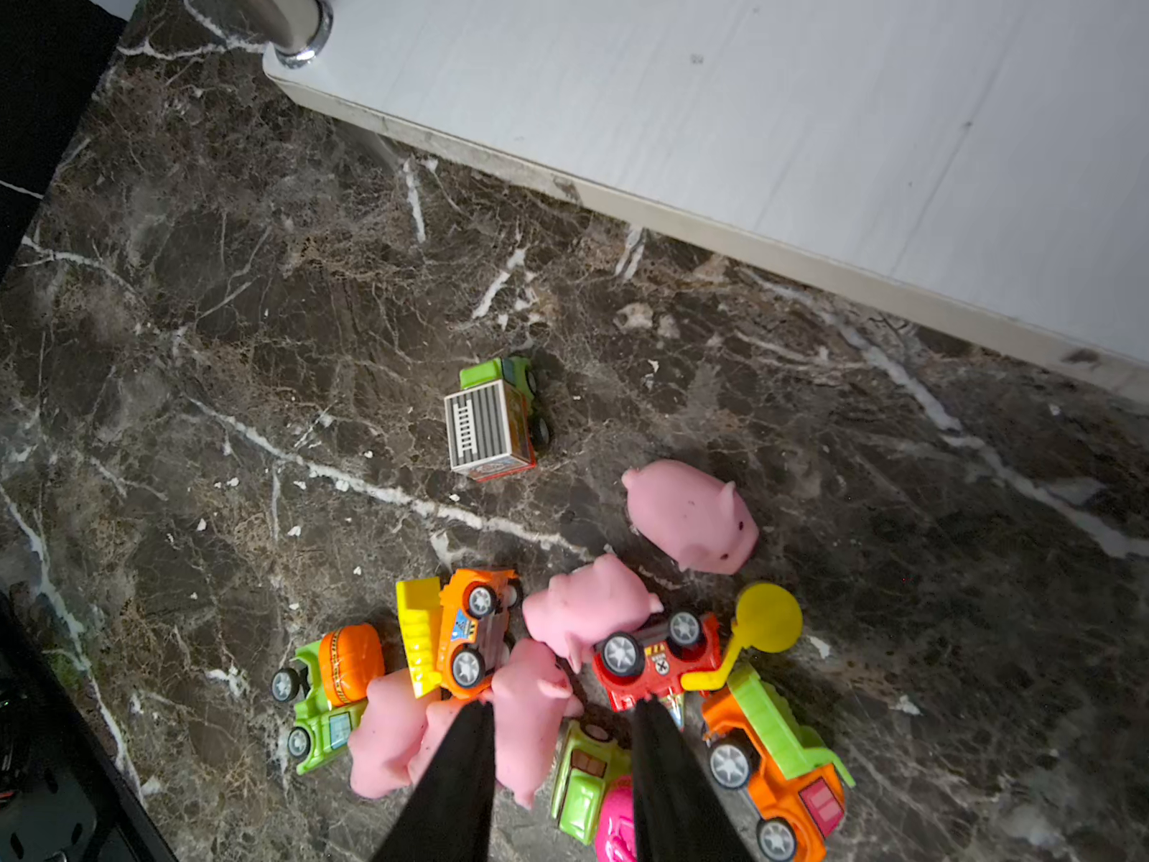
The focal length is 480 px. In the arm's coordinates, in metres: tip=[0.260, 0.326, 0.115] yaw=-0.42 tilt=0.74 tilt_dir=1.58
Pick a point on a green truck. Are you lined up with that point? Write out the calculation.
Green truck: pixel (497, 422)
Where the gripper would land if lowered vertically: (635, 649)
Gap right in the picture ≈ -0.048 m
Gap up in the picture ≈ 0.074 m
Picture right, in the arm's axes = (cos(yaw), sin(yaw)) = (cos(-0.42), sin(-0.42)) = (0.913, -0.408)
Picture up, in the arm's axes = (-sin(yaw), cos(yaw)) = (0.408, 0.913)
Move = gap right × picture right + gap up × picture up = -0.048 × (0.913, -0.408) + 0.074 × (0.408, 0.913) = (-0.014, 0.087) m
Target = tip + move = (0.260, 0.326) + (-0.014, 0.087) = (0.246, 0.413) m
Length of the move = √((-0.014)² + 0.087²) = 0.088 m
Lined up (within 0.02 m)? 0.088 ≥ 0.02, so no
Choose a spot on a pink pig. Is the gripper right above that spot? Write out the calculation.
Pink pig: pixel (530, 716)
Where the gripper would land if lowered vertically: (635, 649)
Gap right in the picture ≈ -0.038 m
Gap up in the picture ≈ -0.023 m
Picture right, in the arm's axes = (cos(yaw), sin(yaw)) = (cos(-0.42), sin(-0.42)) = (0.913, -0.408)
Picture up, in the arm's axes = (-sin(yaw), cos(yaw)) = (0.408, 0.913)
Move = gap right × picture right + gap up × picture up = -0.038 × (0.913, -0.408) + (-0.023) × (0.408, 0.913) = (-0.044, -0.005) m
Target = tip + move = (0.260, 0.326) + (-0.044, -0.005) = (0.216, 0.321) m
Length of the move = √((-0.044)² + (-0.005)²) = 0.044 m
Lined up (within 0.02 m)? 0.044 ≥ 0.02, so no
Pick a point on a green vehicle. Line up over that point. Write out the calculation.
Green vehicle: pixel (580, 783)
Where the gripper would land if lowered vertically: (635, 649)
Gap right in the picture ≈ -0.020 m
Gap up in the picture ≈ -0.041 m
Picture right, in the arm's axes = (cos(yaw), sin(yaw)) = (cos(-0.42), sin(-0.42)) = (0.913, -0.408)
Picture up, in the arm's axes = (-sin(yaw), cos(yaw)) = (0.408, 0.913)
Move = gap right × picture right + gap up × picture up = -0.020 × (0.913, -0.408) + (-0.041) × (0.408, 0.913) = (-0.035, -0.029) m
Target = tip + move = (0.260, 0.326) + (-0.035, -0.029) = (0.225, 0.297) m
Length of the move = √((-0.035)² + (-0.029)²) = 0.045 m
Lined up to begin with (within 0.02 m)? 0.045 ≥ 0.02, so no
